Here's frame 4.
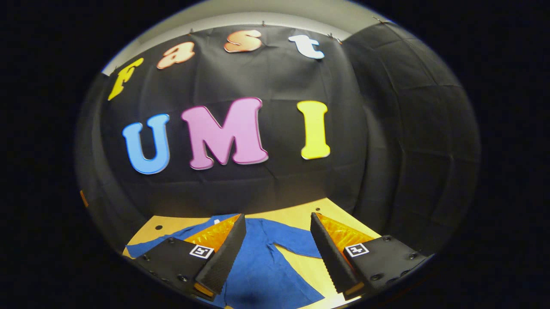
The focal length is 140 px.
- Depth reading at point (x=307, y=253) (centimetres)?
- 34.1 cm.
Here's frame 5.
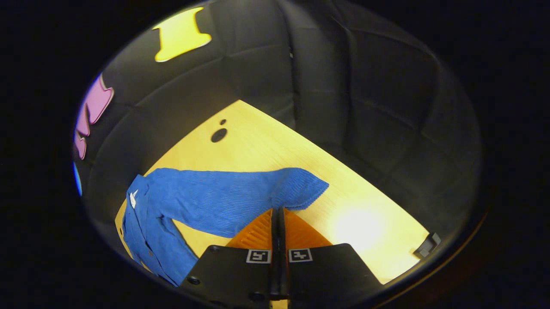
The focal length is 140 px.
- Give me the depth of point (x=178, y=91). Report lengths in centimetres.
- 29.1 cm.
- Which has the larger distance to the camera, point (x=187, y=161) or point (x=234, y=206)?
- Point (x=187, y=161).
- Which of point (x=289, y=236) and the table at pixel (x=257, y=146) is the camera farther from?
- The table at pixel (x=257, y=146).
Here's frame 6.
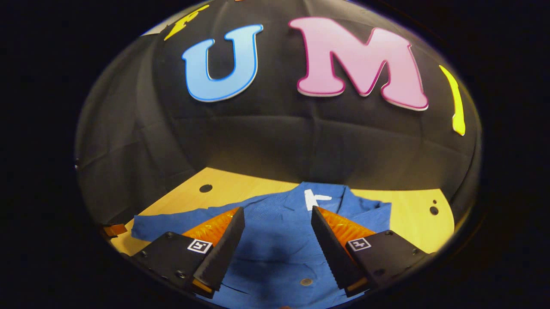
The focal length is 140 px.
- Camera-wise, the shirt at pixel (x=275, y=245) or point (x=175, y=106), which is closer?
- The shirt at pixel (x=275, y=245).
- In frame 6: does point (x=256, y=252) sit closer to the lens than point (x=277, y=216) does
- Yes.
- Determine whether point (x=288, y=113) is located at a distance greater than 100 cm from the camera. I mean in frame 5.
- No.
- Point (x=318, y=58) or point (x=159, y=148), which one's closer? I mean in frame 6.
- Point (x=318, y=58).
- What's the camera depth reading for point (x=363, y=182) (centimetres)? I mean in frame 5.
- 18.8 cm.
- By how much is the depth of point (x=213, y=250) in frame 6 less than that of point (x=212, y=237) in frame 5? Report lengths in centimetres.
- 12.4 cm.
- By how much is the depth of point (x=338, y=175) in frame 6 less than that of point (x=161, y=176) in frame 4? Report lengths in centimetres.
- 12.6 cm.
